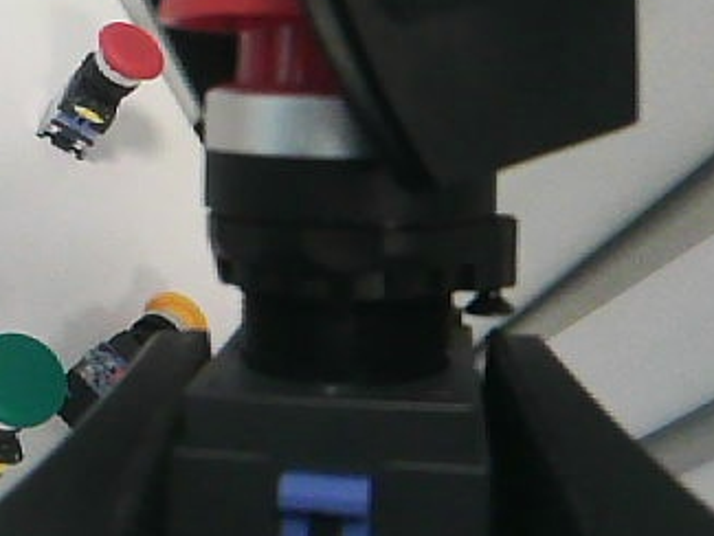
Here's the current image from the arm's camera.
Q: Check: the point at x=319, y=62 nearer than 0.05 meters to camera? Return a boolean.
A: false
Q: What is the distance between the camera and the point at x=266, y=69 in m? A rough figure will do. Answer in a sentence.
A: The depth is 0.10 meters.
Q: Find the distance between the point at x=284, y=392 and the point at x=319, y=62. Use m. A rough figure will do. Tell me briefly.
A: Roughly 0.03 meters.
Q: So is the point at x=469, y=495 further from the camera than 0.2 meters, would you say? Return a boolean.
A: false
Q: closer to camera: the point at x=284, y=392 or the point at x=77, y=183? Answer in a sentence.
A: The point at x=284, y=392 sits closer.
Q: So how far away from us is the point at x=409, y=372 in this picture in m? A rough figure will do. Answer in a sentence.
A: It's about 0.10 meters away.
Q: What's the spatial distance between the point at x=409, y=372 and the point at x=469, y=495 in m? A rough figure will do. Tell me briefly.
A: Straight line: 0.02 meters.
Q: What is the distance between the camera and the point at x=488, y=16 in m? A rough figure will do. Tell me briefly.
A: About 0.09 meters.
